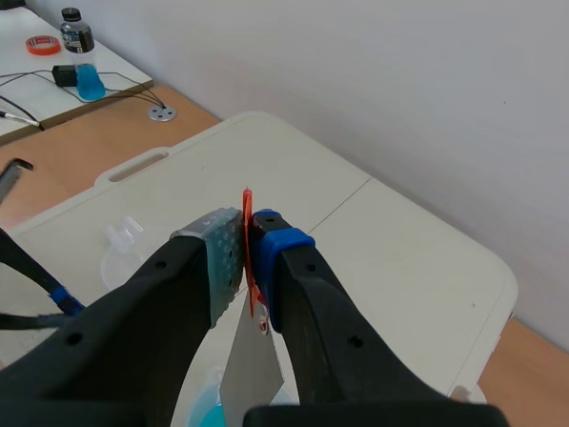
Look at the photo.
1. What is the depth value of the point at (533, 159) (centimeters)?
Roughly 57 centimeters.
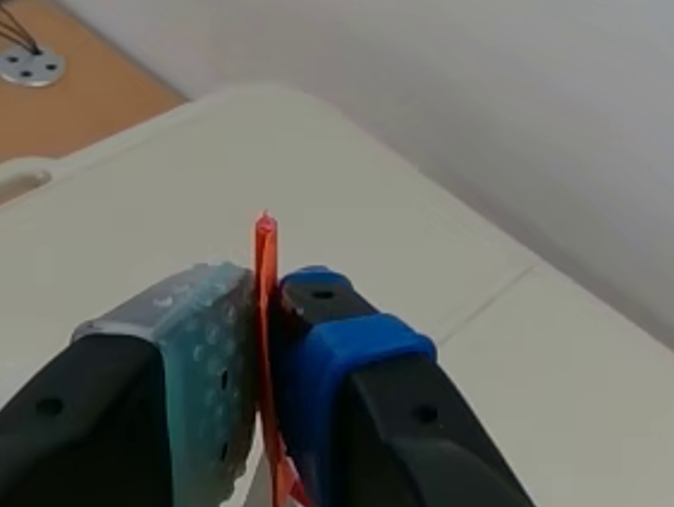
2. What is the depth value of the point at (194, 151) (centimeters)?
Roughly 67 centimeters.
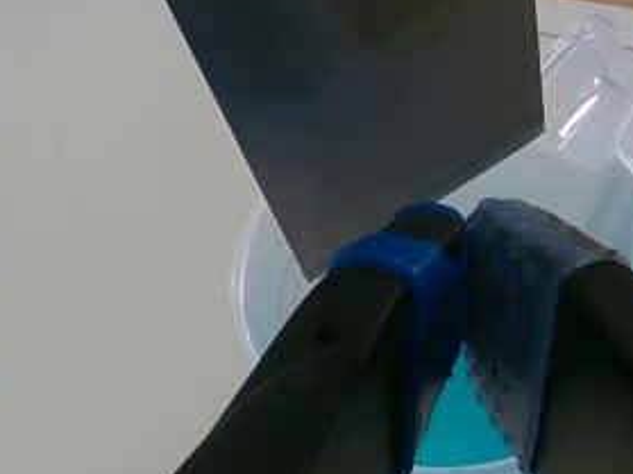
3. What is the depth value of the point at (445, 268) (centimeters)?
Roughly 11 centimeters.
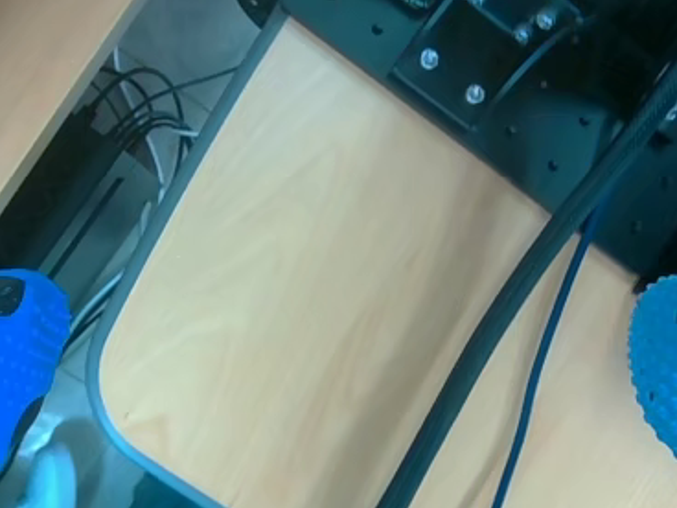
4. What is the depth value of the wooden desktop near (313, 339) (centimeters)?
Roughly 40 centimeters.
